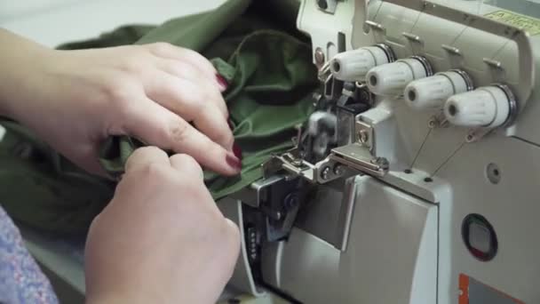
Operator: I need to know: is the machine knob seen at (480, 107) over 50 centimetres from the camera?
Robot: yes
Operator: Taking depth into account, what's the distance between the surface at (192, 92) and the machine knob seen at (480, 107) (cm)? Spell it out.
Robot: twenty-one centimetres
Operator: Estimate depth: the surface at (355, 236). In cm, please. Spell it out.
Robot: eighty centimetres
